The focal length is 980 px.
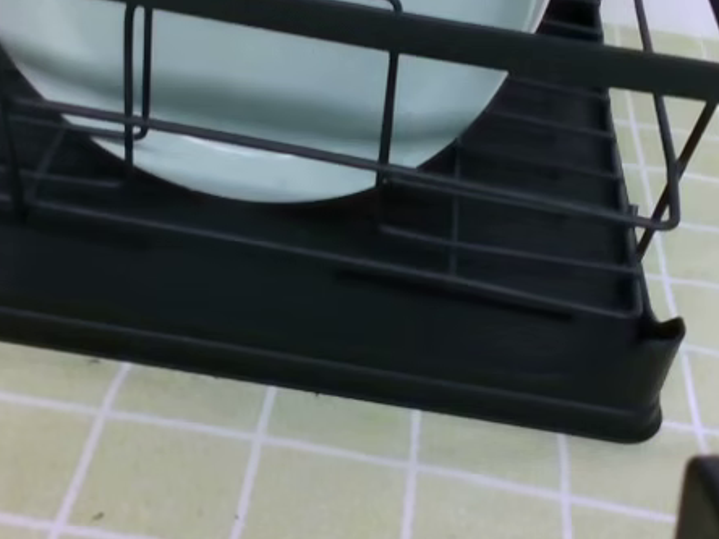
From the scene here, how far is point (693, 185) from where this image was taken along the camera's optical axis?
0.453 meters

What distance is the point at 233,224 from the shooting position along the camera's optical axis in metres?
0.361

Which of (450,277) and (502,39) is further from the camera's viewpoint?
(450,277)

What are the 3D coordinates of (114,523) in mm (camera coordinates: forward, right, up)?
(274, -68, -71)

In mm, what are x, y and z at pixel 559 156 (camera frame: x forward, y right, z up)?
(425, 86, 49)

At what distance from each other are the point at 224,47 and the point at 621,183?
0.173 meters

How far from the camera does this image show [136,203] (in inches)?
14.16

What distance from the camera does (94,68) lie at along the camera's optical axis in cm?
35.6

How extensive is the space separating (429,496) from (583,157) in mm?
188

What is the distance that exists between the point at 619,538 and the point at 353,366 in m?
0.097

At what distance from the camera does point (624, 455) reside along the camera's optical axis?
326mm

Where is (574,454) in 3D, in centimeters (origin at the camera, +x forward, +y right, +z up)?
(32.2, 7.0, -6.0)

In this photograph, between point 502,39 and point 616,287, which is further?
point 616,287

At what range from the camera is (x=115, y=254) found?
34.0 centimetres

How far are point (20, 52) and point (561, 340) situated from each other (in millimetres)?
215

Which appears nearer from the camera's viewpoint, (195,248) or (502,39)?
(502,39)

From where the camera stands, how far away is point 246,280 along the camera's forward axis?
34.1 centimetres

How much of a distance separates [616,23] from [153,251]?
325 mm

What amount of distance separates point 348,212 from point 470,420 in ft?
0.316

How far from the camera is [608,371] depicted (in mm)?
335

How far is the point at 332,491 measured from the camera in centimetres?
29.5
